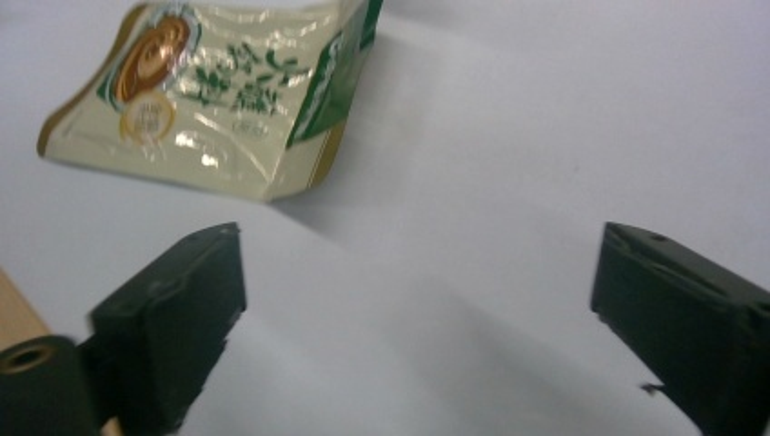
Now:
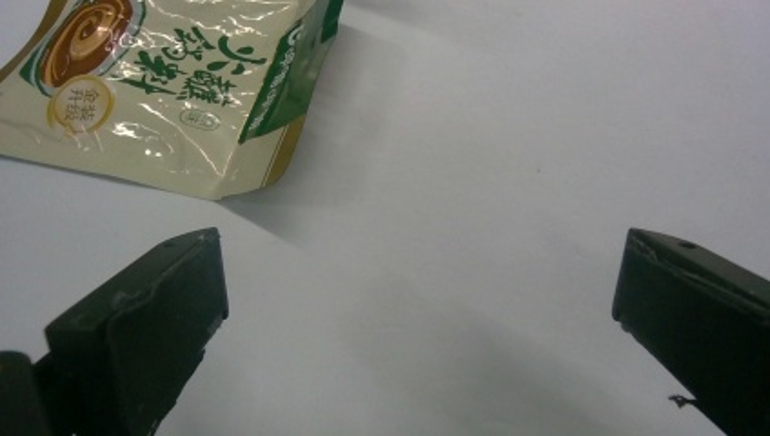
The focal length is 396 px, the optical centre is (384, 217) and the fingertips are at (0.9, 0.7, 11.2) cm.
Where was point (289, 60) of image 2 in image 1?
[330, 69]
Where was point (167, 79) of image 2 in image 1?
[221, 92]
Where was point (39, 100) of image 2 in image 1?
[112, 116]
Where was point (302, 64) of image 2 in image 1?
[343, 72]
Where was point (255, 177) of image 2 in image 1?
[301, 180]
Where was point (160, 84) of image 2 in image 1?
[215, 98]
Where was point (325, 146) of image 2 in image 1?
[366, 149]
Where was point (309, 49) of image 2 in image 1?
[349, 58]
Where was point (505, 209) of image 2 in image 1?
[536, 208]
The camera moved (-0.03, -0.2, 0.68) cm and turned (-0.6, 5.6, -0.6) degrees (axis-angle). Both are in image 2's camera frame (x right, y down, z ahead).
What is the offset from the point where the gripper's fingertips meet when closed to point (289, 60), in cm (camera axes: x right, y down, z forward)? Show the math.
In image 1: (330, 69)
Lens distortion: small
Without the rotation = (330, 69) rotated by (0.6, -5.6, 0.6) degrees = (291, 61)
Parallax in x = 291 - 289 = 2 px, too small to triangulate
Depth by eye ≈ 17.8 cm
Right of the camera = (x - centre x) × depth / focal length = (289 - 384) × 17.8 / 396 = -4.3 cm
Down from the camera = (y - centre y) × depth / focal length = (60 - 217) × 17.8 / 396 = -7.1 cm
Offset = (right, down, depth) - fingertips = (-4.3, -7.1, 17.8) - (0.9, 0.7, 11.2) = (-5.2, -7.8, 6.6) cm
Is that point where the fingertips would close? no
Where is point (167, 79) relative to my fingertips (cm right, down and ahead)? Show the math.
In image 1: (221, 92)
Lens distortion: small
Without the rotation = (221, 92) rotated by (0.6, -5.6, 0.6) degrees = (174, 79)
Parallax in x = 174 - 167 = 7 px, too small to triangulate
Depth by eye ≈ 18.0 cm
Right of the camera = (x - centre x) × depth / focal length = (167 - 384) × 18.0 / 396 = -9.9 cm
Down from the camera = (y - centre y) × depth / focal length = (79 - 217) × 18.0 / 396 = -6.3 cm
Offset = (right, down, depth) - fingertips = (-9.9, -6.3, 18.0) - (0.9, 0.7, 11.2) = (-10.8, -7.0, 6.8) cm
Is that point where the fingertips would close? no
